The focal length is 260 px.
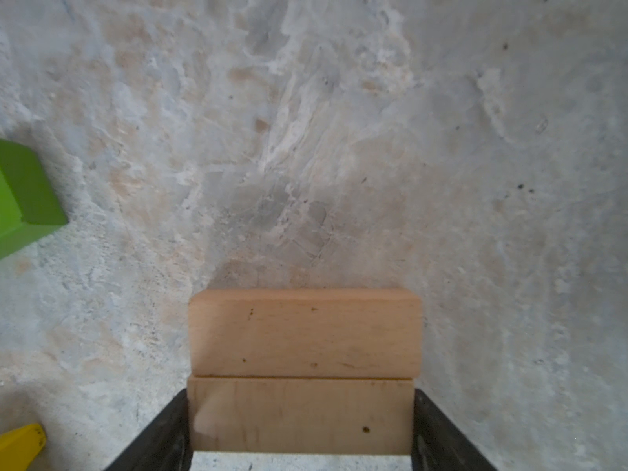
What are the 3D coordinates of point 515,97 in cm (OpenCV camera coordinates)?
(6.8, -4.3, 9.7)

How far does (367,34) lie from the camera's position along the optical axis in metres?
0.096

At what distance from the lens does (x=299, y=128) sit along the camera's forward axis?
0.096 metres

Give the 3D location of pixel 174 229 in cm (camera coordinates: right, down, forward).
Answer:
(-5.3, -0.2, 9.7)

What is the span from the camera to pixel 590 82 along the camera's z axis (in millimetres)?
97

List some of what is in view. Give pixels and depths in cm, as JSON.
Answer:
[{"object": "tan bar", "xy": [300, 420], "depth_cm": 8.4}]

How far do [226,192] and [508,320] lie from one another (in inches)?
4.41

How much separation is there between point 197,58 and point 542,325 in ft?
0.502

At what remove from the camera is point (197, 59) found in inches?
3.75

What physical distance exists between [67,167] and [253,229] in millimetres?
73

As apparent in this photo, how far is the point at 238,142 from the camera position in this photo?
0.096 metres

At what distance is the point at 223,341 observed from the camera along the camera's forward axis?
0.083m

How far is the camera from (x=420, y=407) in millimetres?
80

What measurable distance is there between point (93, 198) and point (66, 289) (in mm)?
35

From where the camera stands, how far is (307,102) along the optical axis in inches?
3.78
